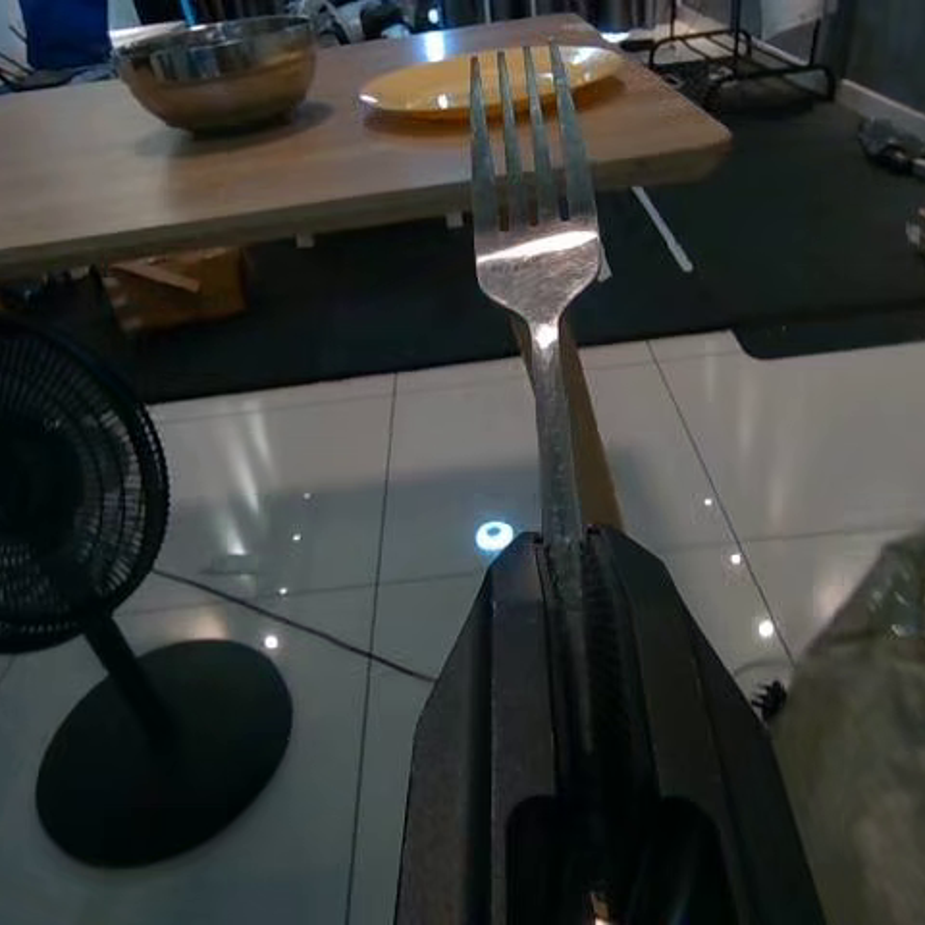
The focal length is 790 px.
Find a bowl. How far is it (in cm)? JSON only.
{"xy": [228, 76], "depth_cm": 59.4}
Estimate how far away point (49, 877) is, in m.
0.900
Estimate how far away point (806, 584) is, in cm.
110.6
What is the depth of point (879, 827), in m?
0.473
